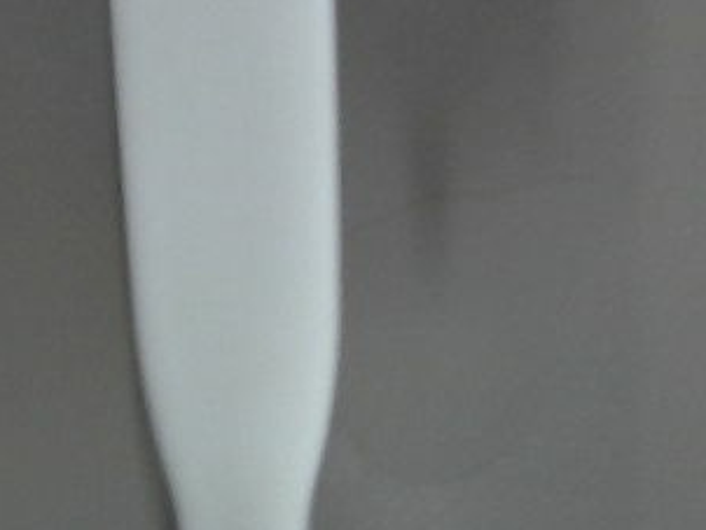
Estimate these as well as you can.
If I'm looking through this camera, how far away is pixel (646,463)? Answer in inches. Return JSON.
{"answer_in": 10.6}

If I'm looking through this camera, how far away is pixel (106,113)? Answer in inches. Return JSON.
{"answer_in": 9.3}

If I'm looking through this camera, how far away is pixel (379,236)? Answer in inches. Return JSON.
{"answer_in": 9.8}

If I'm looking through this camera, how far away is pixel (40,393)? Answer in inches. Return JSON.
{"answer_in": 9.9}

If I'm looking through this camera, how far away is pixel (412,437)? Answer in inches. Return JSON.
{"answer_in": 10.3}

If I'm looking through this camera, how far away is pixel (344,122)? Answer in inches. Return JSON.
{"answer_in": 9.6}

